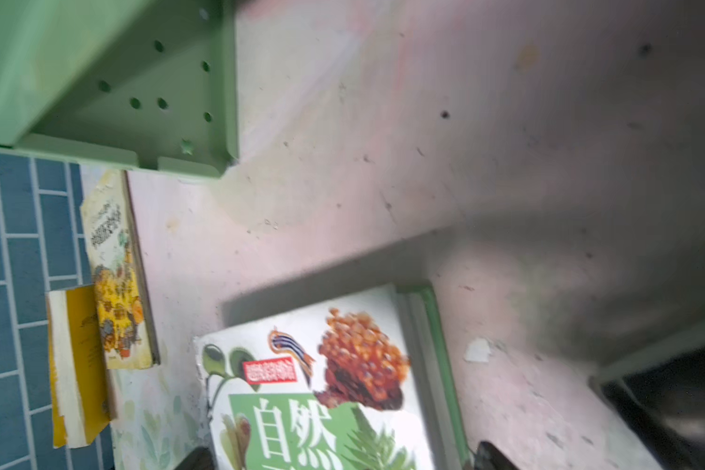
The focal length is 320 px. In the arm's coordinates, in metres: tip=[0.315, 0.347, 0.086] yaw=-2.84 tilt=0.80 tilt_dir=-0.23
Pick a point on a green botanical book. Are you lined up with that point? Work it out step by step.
Green botanical book: at (341, 449)
Going straight down, the gripper lands at: (407, 406)
Gap right in the image ~ -0.034 m
Gap up in the image ~ -0.032 m
Image right, in the arm's axes = (cos(yaw), sin(yaw)) = (cos(-2.84), sin(-2.84)) = (-0.955, -0.297)
Image up, in the arm's axes = (-sin(yaw), cos(yaw)) = (0.297, -0.955)
Move = gap right * image right + gap up * image up = -0.034 * (-0.955, -0.297) + (-0.032) * (0.297, -0.955) = (0.023, 0.041) m
New position = tip + move = (0.315, 0.347) + (0.023, 0.041) = (0.338, 0.388) m
Length of the move = sqrt(0.023**2 + 0.041**2) = 0.047 m
Lined up (within 0.02 m)? 0.047 >= 0.02, so no
